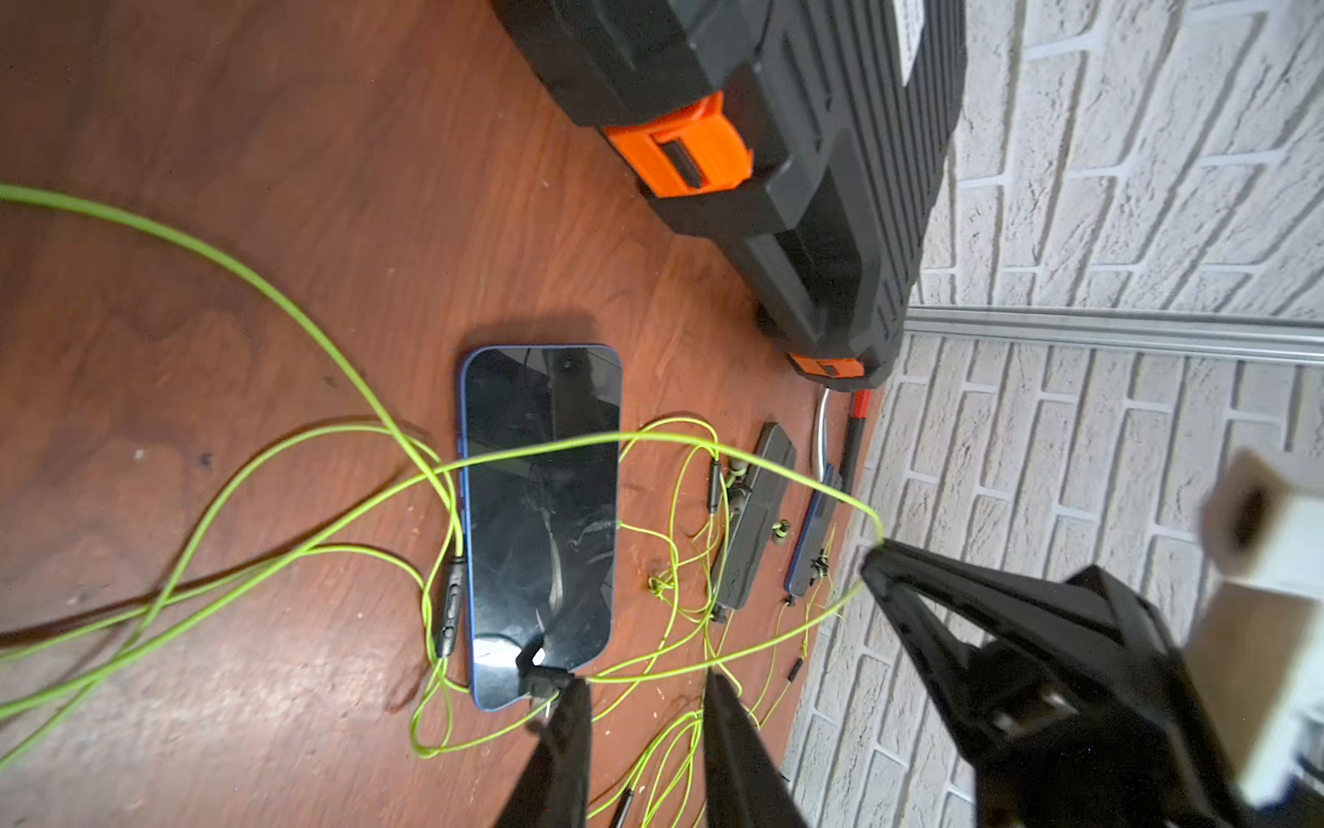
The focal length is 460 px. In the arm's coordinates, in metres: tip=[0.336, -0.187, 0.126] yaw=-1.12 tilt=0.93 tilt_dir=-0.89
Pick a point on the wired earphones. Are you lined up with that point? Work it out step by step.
Wired earphones: at (450, 610)
Going straight down, the gripper lands at: (397, 523)
Error right in the image ≈ 0.013 m
Error up in the image ≈ -0.040 m
Image right, in the arm's axes = (cos(yaw), sin(yaw)) = (cos(-1.12), sin(-1.12)) = (0.436, -0.900)
Image up, in the arm's axes = (-sin(yaw), cos(yaw)) = (0.900, 0.436)
Move = error right × image right + error up × image up = 0.013 × (0.436, -0.900) + (-0.040) × (0.900, 0.436) = (-0.030, -0.029) m
Goal = tip + move = (0.336, -0.187) + (-0.030, -0.029) = (0.306, -0.216) m
Length of the move = √((-0.030)² + (-0.029)²) = 0.042 m
Lined up (within 0.02 m)? 0.042 ≥ 0.02, so no
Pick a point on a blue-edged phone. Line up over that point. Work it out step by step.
Blue-edged phone: at (542, 515)
Going straight down, the gripper lands at: (397, 523)
Error right in the image ≈ 0.053 m
Error up in the image ≈ -0.015 m
Image right, in the arm's axes = (cos(yaw), sin(yaw)) = (cos(-1.12), sin(-1.12)) = (0.436, -0.900)
Image up, in the arm's axes = (-sin(yaw), cos(yaw)) = (0.900, 0.436)
Move = error right × image right + error up × image up = 0.053 × (0.436, -0.900) + (-0.015) × (0.900, 0.436) = (0.010, -0.054) m
Goal = tip + move = (0.336, -0.187) + (0.010, -0.054) = (0.346, -0.241) m
Length of the move = √(0.010² + (-0.054)²) = 0.055 m
Lined up already (within 0.02 m)? 0.055 ≥ 0.02, so no
